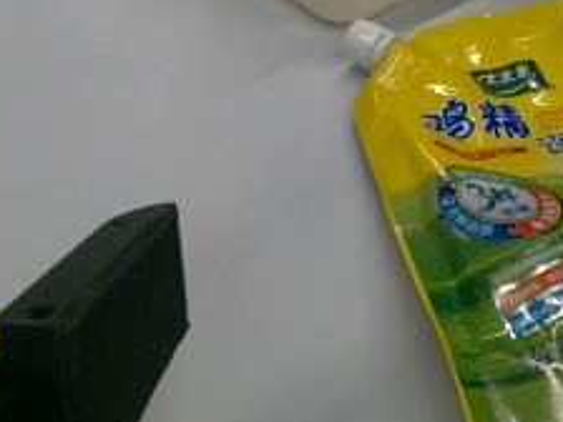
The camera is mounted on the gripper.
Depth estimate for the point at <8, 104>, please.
Approx. 264 mm
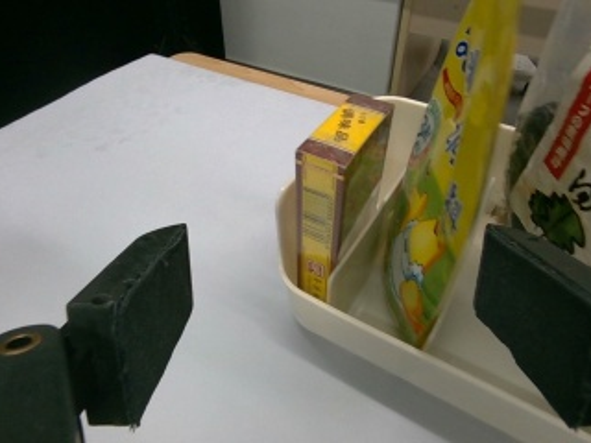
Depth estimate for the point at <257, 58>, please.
Approx. 1612 mm
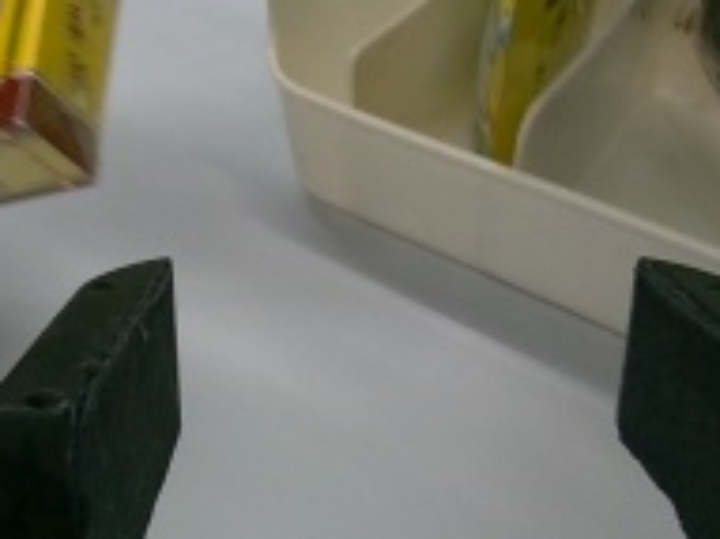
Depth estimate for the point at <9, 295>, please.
Approx. 249 mm
